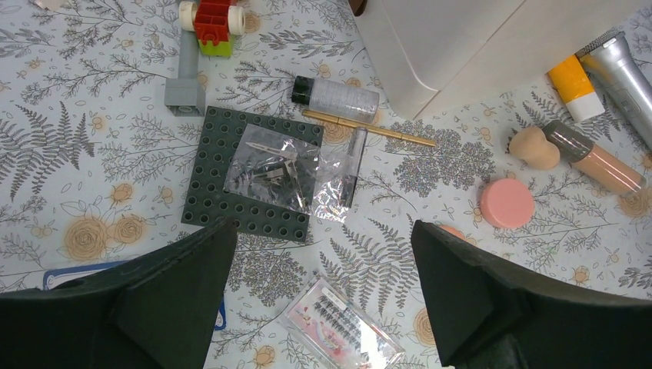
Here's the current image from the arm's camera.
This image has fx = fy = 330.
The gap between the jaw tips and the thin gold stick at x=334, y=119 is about 240 millimetres.
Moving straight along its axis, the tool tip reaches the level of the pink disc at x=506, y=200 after 139 millimetres.
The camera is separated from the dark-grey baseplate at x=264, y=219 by 337 millimetres.
